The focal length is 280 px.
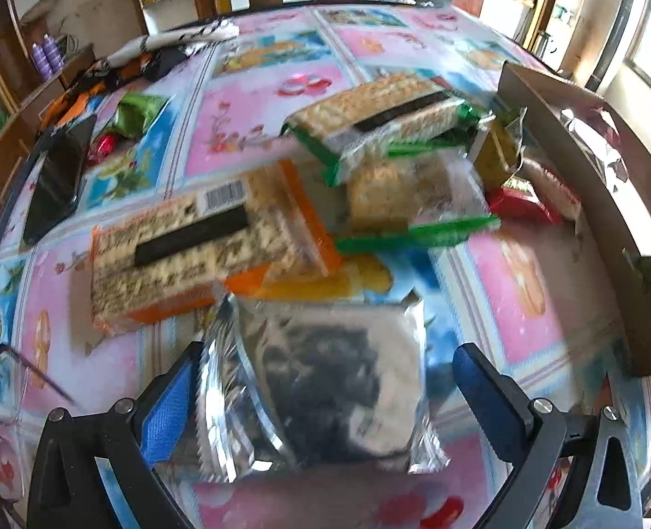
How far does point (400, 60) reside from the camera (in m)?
0.23

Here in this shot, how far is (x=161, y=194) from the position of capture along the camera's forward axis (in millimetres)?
155

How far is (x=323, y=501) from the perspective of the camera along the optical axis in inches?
3.35

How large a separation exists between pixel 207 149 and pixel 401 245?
143 millimetres

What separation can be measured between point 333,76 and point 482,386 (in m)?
0.25

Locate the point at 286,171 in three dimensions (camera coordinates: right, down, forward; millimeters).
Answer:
(-20, -47, 138)

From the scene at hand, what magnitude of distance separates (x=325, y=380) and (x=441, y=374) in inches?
2.21

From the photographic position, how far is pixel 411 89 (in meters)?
0.14

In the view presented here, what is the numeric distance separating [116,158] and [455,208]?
247mm

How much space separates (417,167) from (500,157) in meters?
0.05

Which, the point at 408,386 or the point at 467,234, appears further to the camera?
the point at 467,234

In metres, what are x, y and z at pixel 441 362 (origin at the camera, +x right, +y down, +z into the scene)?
(0.049, 0.042, 0.110)

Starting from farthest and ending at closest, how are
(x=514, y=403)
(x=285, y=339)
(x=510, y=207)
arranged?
(x=510, y=207) → (x=285, y=339) → (x=514, y=403)

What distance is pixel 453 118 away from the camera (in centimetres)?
13.2

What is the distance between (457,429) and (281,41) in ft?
1.30

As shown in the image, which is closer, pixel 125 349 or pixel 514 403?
pixel 514 403

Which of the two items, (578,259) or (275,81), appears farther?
(275,81)

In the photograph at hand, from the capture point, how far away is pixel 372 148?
0.12 m

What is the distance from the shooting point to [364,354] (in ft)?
0.28

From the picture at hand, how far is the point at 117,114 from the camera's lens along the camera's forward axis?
163 mm

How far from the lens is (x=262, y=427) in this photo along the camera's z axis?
0.254 feet

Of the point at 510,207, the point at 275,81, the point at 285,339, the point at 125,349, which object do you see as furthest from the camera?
the point at 275,81

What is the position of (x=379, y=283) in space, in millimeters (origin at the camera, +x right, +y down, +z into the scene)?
(25, 9, 127)
